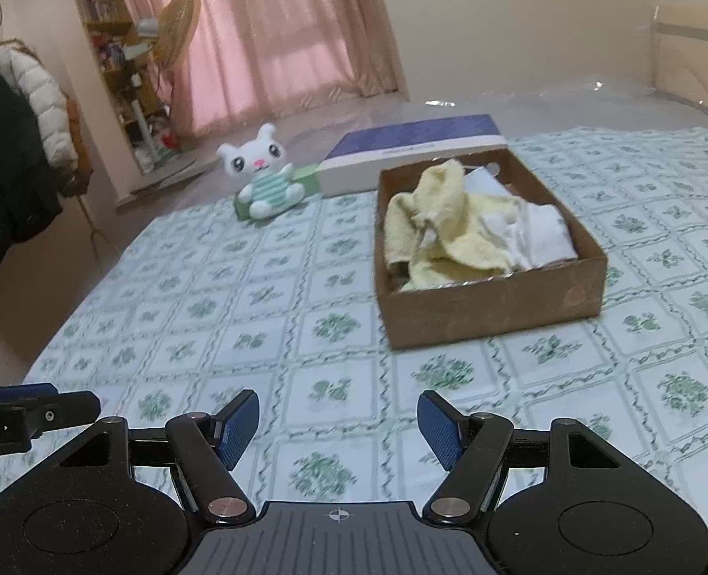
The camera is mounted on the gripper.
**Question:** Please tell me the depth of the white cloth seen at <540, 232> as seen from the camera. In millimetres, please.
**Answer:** 353 mm

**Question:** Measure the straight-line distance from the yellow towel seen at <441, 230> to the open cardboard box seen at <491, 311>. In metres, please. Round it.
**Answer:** 0.10 m

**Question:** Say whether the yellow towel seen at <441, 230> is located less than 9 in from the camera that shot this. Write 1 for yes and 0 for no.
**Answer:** 0

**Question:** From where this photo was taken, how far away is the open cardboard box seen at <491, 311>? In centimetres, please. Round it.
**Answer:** 32 cm

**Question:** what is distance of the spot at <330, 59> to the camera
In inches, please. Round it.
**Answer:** 75 in

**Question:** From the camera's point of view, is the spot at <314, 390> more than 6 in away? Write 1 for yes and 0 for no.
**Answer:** 1

